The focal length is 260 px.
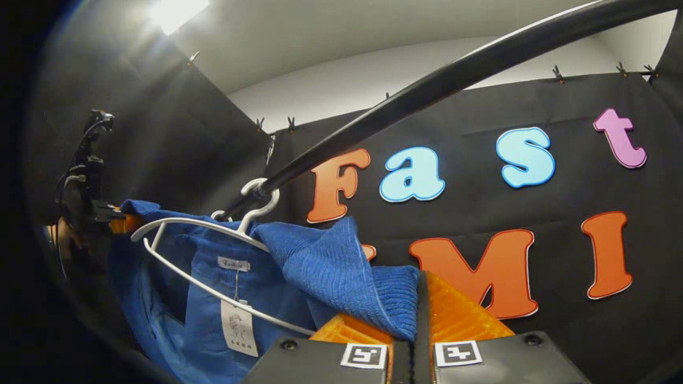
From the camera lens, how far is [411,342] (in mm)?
80

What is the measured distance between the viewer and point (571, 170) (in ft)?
1.928

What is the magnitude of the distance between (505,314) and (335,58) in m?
2.242

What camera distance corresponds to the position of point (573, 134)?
0.621 meters

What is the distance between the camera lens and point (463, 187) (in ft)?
2.577

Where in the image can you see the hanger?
(190, 220)

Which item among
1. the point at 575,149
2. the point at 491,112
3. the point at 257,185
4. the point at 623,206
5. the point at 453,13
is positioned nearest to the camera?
the point at 257,185

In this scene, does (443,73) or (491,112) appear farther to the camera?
(491,112)

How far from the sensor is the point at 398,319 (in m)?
0.094

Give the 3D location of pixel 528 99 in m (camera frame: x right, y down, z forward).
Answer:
(0.760, -0.425, 0.785)

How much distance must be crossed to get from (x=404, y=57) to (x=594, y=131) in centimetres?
145.0

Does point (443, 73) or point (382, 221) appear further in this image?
point (382, 221)

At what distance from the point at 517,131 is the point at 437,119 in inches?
13.57

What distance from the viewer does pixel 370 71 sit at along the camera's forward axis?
1.645 m

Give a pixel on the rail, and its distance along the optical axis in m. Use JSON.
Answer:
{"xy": [484, 60], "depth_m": 0.098}

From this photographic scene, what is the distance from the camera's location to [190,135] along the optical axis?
98.6cm

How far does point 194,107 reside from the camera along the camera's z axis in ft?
3.263

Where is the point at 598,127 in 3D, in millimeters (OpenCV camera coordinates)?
(939, -245, 563)

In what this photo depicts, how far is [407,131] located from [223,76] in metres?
2.076
